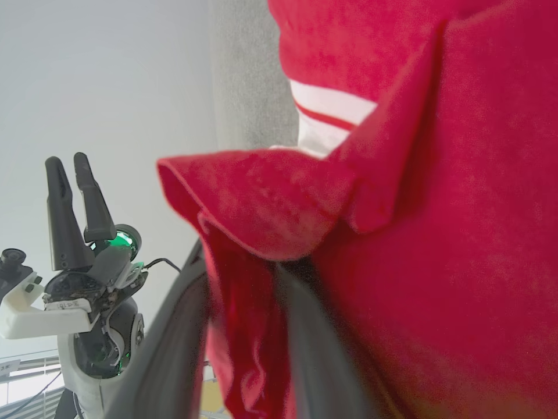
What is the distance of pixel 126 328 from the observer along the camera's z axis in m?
0.245

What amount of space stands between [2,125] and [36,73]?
5.48 inches

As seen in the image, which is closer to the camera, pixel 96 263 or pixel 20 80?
pixel 96 263

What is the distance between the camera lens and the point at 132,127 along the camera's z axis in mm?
610

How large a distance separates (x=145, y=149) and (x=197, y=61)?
0.764ft

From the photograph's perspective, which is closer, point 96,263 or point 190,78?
point 96,263

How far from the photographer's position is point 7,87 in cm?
51.1

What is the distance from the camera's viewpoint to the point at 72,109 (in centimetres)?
56.6

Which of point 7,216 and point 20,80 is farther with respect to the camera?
point 7,216

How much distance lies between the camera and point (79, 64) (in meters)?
0.543

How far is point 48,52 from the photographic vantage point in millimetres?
518

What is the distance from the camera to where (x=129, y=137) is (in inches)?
24.20

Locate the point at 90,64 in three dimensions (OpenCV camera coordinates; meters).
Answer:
(-0.400, -0.312, 0.549)

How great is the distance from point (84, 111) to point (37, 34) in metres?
0.170

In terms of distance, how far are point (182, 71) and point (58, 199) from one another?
0.508 m

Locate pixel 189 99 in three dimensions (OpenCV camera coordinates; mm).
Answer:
(-206, -253, 629)

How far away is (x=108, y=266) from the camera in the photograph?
0.231 metres

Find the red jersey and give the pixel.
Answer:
(483, 233)
